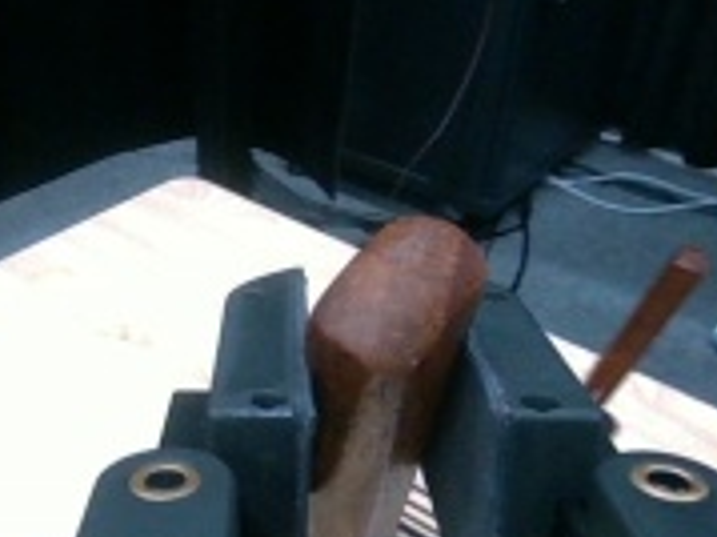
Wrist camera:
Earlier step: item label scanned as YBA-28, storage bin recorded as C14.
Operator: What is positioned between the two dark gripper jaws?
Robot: A reddish-brown, rounded wooden-looking piece is between the jaws.
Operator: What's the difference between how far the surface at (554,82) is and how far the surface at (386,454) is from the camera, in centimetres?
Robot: Depth difference is 184 cm.
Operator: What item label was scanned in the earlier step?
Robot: YBA-28
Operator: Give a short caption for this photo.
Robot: Gripper holding a brown wooden-looking object
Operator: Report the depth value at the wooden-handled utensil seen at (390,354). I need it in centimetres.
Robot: 8 cm or so.
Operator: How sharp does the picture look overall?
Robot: Soft and slightly blurry
